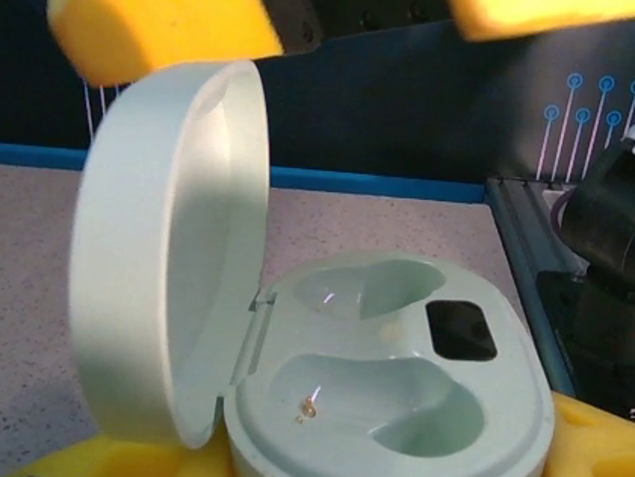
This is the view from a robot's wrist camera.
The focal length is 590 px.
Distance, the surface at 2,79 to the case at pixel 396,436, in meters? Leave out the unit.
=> 0.768
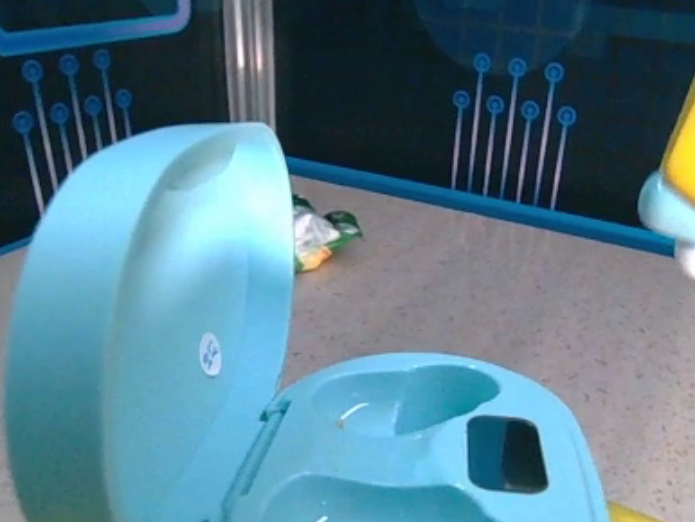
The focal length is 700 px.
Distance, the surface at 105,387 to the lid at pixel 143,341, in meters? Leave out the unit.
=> 0.023
